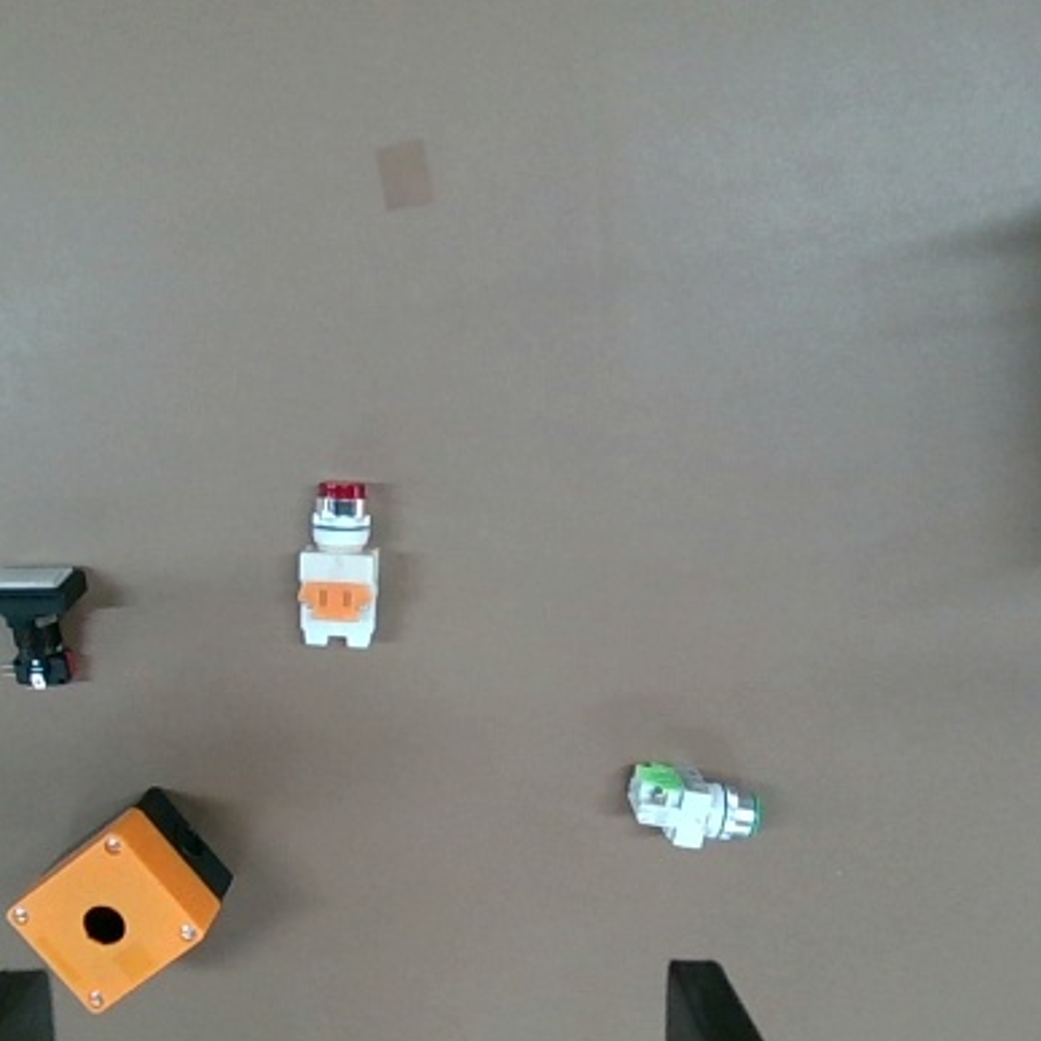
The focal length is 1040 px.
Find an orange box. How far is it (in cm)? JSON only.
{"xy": [135, 894], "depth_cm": 51.8}
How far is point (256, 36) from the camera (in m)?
0.49
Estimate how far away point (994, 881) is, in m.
0.56
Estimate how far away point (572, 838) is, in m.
0.57
